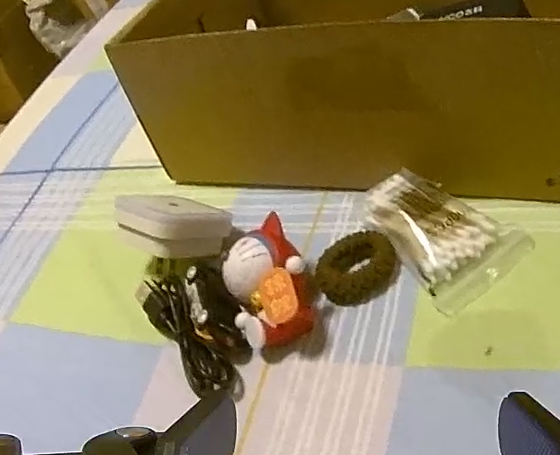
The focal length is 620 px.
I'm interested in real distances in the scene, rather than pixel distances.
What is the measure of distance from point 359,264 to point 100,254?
19.9cm

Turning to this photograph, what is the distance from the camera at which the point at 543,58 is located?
11.32 inches

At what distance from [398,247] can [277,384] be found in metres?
0.106

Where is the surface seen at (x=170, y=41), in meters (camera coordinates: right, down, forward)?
(-0.071, -0.116, 0.376)

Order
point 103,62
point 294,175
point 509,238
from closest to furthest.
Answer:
point 509,238 < point 294,175 < point 103,62

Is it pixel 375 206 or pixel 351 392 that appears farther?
pixel 375 206

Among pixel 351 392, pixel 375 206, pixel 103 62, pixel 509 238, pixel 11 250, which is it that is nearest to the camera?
pixel 351 392

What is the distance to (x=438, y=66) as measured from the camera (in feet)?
1.035

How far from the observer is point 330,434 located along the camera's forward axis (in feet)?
0.959

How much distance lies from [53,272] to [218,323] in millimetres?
179

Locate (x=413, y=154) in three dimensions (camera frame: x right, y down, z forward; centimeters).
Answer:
(8.1, -4.5, 37.1)

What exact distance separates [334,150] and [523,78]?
13.3cm

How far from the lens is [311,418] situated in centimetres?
30.2

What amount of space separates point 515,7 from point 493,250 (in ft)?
0.565

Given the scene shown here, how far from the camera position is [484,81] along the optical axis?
0.312 metres

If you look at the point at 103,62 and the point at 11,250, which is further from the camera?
the point at 103,62

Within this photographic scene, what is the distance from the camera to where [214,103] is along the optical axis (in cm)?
40.0

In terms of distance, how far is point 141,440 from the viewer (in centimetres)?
9.5

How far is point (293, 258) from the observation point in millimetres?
328

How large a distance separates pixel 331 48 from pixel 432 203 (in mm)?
107

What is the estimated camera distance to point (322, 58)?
341 millimetres

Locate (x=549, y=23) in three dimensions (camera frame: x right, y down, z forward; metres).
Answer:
(0.129, -0.102, 0.272)

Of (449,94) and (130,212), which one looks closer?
(449,94)
